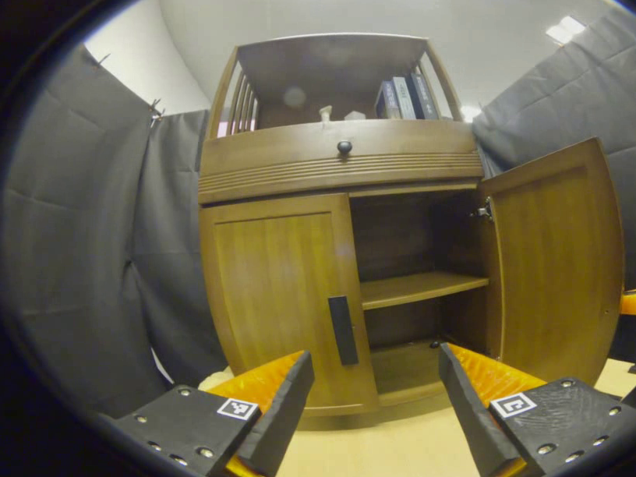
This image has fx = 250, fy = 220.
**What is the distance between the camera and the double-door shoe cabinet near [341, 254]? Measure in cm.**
44.0 cm

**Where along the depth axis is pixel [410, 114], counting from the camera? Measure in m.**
0.605 m

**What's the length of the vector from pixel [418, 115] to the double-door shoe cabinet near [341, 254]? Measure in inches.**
21.3 in

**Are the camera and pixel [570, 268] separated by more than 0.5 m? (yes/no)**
No

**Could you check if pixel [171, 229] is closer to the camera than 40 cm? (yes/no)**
No

